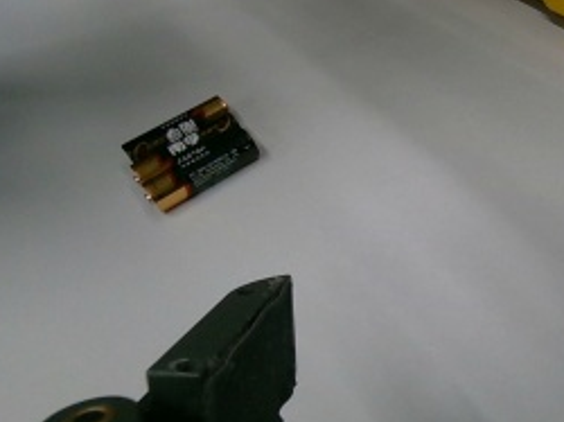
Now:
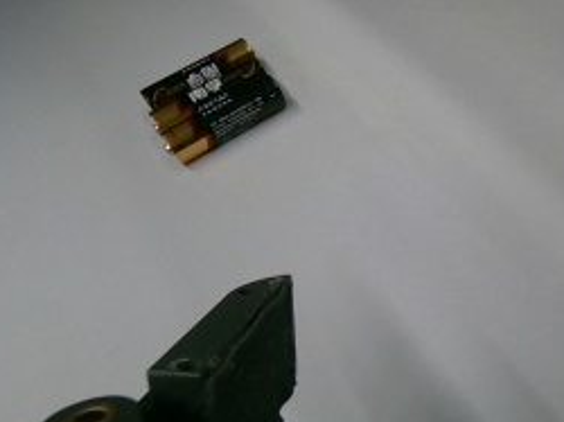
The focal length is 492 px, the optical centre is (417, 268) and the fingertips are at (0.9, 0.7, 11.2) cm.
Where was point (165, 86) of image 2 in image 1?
[146, 141]
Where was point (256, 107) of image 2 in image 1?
[231, 158]
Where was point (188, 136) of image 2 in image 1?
[168, 186]
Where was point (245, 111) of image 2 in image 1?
[221, 162]
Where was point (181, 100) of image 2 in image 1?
[161, 153]
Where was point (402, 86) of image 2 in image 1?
[368, 136]
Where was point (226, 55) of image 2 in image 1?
[203, 111]
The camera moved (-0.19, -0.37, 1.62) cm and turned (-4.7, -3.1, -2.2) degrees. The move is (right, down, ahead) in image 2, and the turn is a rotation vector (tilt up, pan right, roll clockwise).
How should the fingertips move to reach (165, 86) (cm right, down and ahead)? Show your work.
Same point in image 1: (146, 141)
Lens distortion: small
Without the rotation = (146, 141) rotated by (4.7, 3.1, 2.2) degrees = (179, 91)
Shift in x = 179 - 165 = 14 px
Pixels from centre = 179 - 417 = -238 px
Depth = (focal length * move right - pixels from centre * move ahead) / shift = (492 * (-0.19) - (-238) * 1.62) / 14 = (-93.48 - (-385.56)) / 14 = 292.08 / 14 = 20.9 cm
Right of the camera = (x - centre x) * depth / focal length = (165 - 417) * 20.9 / 492 = -10.7 cm
Down from the camera = (y - centre y) * depth / focal length = (86 - 268) * 20.9 / 492 = -7.7 cm
From the fingertips = (right, down, depth) - fingertips = (-10.7, -7.7, 20.9) - (0.9, 0.7, 11.2) = (-11.6, -8.4, 9.7) cm
Between the fingers? no
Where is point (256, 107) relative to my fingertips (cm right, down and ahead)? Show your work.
Same point in image 1: (231, 158)
Lens distortion: small
Without the rotation = (231, 158) rotated by (4.7, 3.1, 2.2) degrees = (262, 111)
Shift in x = 262 - 256 = 6 px, too small to triangulate
Depth: about 19.9 cm
Right of the camera = (x - centre x) * depth / focal length = (256 - 417) * 19.9 / 492 = -6.5 cm
Down from the camera = (y - centre y) * depth / focal length = (107 - 268) * 19.9 / 492 = -6.5 cm
From the fingertips = (right, down, depth) - fingertips = (-6.5, -6.5, 19.9) - (0.9, 0.7, 11.2) = (-7.4, -7.2, 8.7) cm
Between the fingers? no
